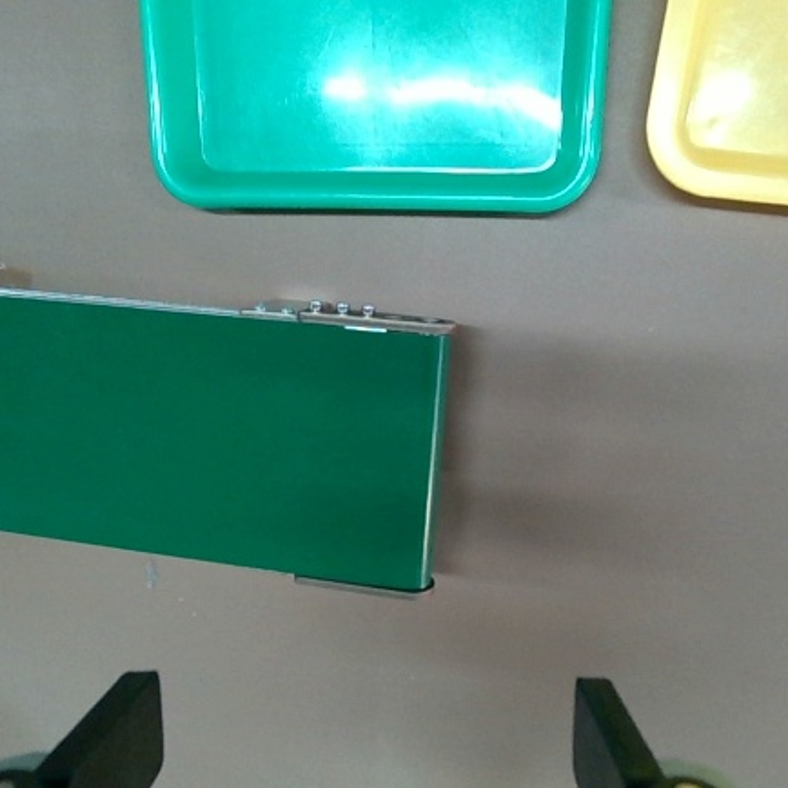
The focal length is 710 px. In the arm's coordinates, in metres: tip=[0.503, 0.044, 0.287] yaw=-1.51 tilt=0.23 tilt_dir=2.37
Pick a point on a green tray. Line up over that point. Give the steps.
Green tray: pixel (293, 104)
Where the gripper would land: (476, 411)
Offset right in the picture ≈ -0.108 m
Offset up in the picture ≈ 0.181 m
Picture right, in the arm's axes = (cos(yaw), sin(yaw)) = (cos(-1.51), sin(-1.51)) = (0.061, -0.998)
Picture up, in the arm's axes = (-sin(yaw), cos(yaw)) = (0.998, 0.061)
Move = offset right × picture right + offset up × picture up = -0.108 × (0.061, -0.998) + 0.181 × (0.998, 0.061) = (0.174, 0.119) m
New position = tip + move = (0.503, 0.044) + (0.174, 0.119) = (0.677, 0.163) m
Length of the move = √(0.174² + 0.119²) = 0.211 m
Lined up already (within 0.02 m)? 0.211 ≥ 0.02, so no
